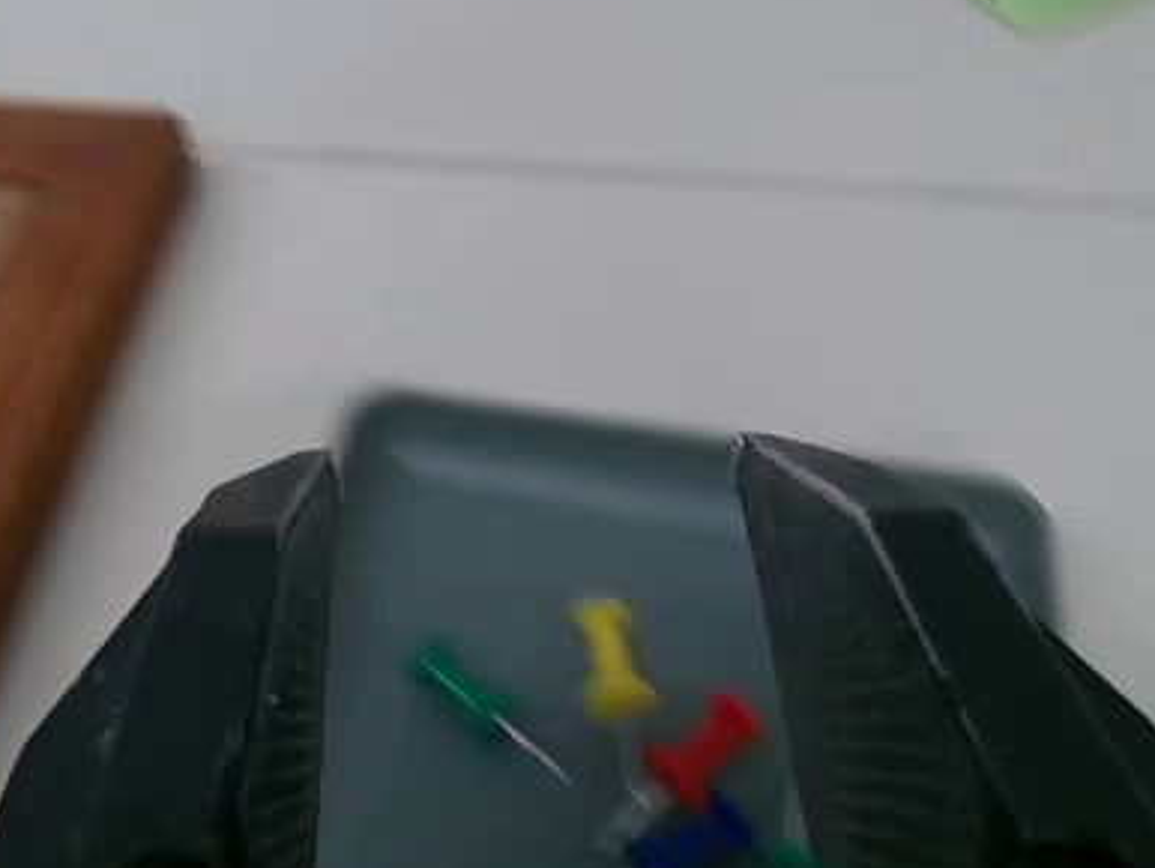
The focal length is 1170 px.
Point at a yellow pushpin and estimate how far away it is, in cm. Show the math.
Pixel: (614, 695)
Edge pixels: (589, 599), (627, 722)
Apparent span = √((627 - 589)² + (722 - 599)²) = 129 px
Physical span ≈ 1.6 cm
Distance = focal length × physical span / apparent span = 1170 × 1.6 / 129 = 14.5 cm
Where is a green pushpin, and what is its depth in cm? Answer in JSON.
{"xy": [435, 665], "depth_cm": 14.5}
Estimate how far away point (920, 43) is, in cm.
23.0
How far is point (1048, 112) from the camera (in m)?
0.22
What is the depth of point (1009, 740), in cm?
6.1
